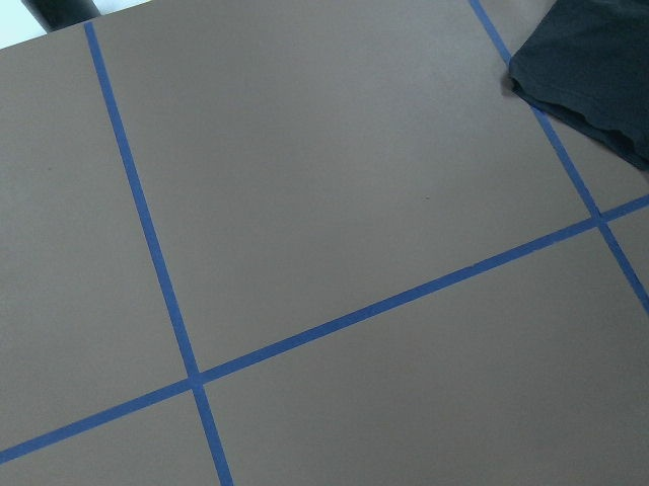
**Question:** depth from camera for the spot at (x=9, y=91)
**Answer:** 0.484 meters

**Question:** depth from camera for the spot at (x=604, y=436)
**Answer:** 0.398 meters

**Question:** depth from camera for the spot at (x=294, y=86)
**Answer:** 0.486 meters

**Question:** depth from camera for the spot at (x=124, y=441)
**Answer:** 0.397 meters

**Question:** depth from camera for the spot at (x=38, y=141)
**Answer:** 0.470 meters

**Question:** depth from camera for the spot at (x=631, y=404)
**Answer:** 0.405 meters

